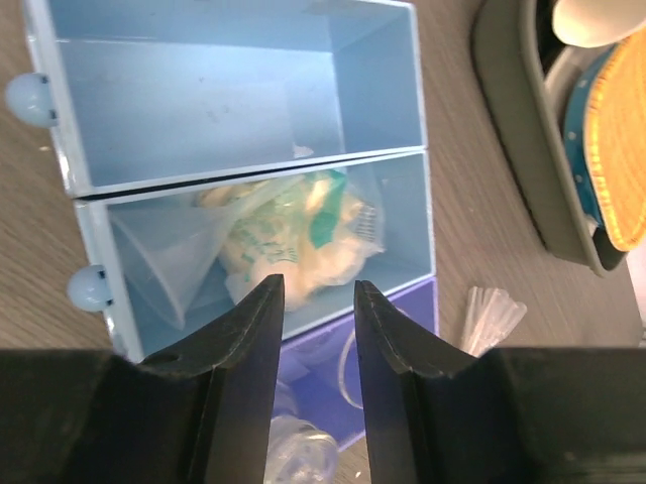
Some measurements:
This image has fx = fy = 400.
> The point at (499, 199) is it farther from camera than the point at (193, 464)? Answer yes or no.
yes
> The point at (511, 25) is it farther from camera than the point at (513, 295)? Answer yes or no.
no
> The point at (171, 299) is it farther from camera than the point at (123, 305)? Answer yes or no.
yes
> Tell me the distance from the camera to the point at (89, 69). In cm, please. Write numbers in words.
eighteen centimetres
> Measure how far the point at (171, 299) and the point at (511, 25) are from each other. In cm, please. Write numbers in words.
thirty-one centimetres
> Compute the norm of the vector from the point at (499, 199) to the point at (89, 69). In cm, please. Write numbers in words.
thirty-six centimetres
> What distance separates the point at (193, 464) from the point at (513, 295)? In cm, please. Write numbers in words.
forty-four centimetres
